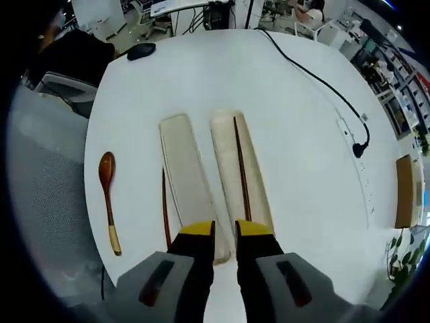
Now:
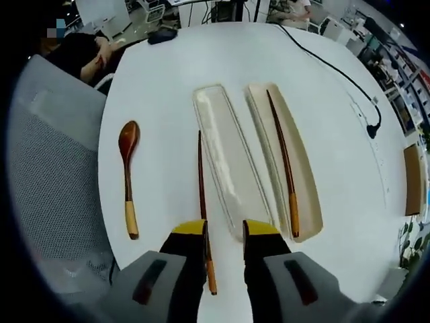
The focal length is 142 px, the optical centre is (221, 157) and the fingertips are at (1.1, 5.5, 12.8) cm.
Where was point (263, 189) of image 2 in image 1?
[218, 219]
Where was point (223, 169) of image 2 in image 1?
[183, 204]
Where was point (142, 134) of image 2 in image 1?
[117, 165]
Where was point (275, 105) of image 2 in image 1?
[239, 136]
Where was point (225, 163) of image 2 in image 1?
[185, 199]
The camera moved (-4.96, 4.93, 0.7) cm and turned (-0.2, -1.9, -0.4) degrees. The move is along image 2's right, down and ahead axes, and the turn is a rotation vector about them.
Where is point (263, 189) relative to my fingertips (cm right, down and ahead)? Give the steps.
Same point in image 1: (218, 219)
Lens distortion: small
Without the rotation = (218, 219) rotated by (0.2, 1.9, 0.4) degrees = (222, 218)
Disparity in x = 222 - 263 = -41 px
Pixels from centre = 222 - 221 = 1 px
Depth = (focal length · move right - pixels from centre · move ahead) / disparity = (142 · (-4.96) - 1 · 0.7) / (-41) = (-704.32 - 0.7) / (-41) = -705.02 / (-41) = 17.2 cm
Right of the camera ≈ 5.2 cm
Down from the camera ≈ 4.1 cm
Offset = (right, down, depth) - fingertips = (5.2, 4.1, 17.2) - (1.1, 5.5, 12.8) = (4.1, -1.4, 4.4) cm
Would the fingertips close on that exact spot? no
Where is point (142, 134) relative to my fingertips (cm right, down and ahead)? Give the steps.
Same point in image 1: (117, 165)
Lens distortion: too large to triangulate
Depth ≈ 19.6 cm
Right of the camera ≈ -12.4 cm
Down from the camera ≈ -3.5 cm
Offset = (right, down, depth) - fingertips = (-12.4, -3.5, 19.6) - (1.1, 5.5, 12.8) = (-13.5, -9.0, 6.8) cm
Would the fingertips close on that exact spot? no
